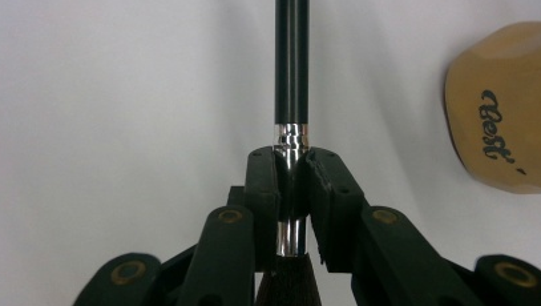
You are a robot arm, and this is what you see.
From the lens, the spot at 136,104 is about 14.4 centimetres away.
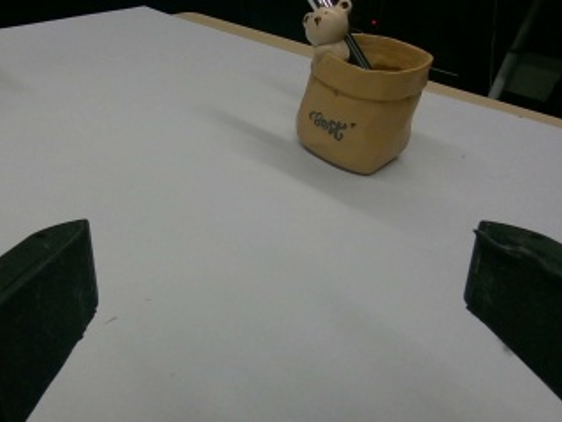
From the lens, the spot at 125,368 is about 15.7 centimetres away.
